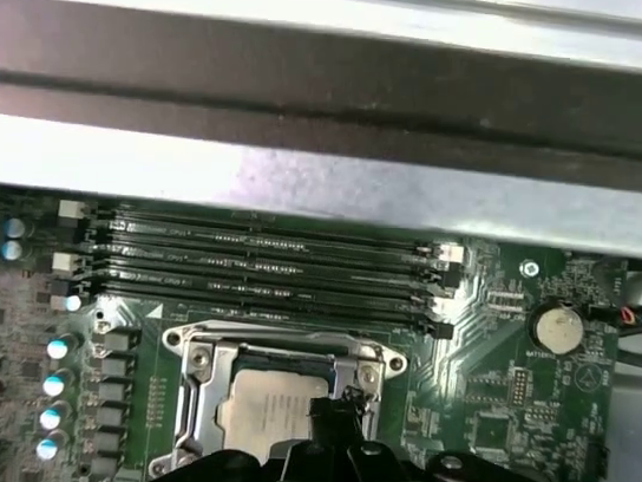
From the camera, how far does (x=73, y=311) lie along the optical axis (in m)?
0.194

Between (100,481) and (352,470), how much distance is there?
0.471ft

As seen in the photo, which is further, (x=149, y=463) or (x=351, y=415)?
(x=149, y=463)

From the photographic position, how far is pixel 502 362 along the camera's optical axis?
20.6 centimetres

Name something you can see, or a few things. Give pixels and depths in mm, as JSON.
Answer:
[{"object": "cpu", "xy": [264, 406], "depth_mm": 192}]

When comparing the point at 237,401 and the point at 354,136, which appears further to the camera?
the point at 237,401

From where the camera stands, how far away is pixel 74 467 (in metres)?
0.196

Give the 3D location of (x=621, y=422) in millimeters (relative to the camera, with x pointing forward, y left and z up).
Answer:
(226, -142, -86)

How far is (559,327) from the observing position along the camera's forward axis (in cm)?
20.1

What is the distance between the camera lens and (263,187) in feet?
0.152

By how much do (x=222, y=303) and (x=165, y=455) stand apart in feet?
0.230

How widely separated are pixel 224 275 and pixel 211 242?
0.015 m

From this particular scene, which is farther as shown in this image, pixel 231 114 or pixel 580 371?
pixel 580 371

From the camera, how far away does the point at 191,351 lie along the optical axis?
0.192 m

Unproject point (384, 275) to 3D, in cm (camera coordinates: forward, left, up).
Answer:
(19.9, -2.6, -1.5)

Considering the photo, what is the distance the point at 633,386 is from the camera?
226 millimetres

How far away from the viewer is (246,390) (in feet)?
0.629
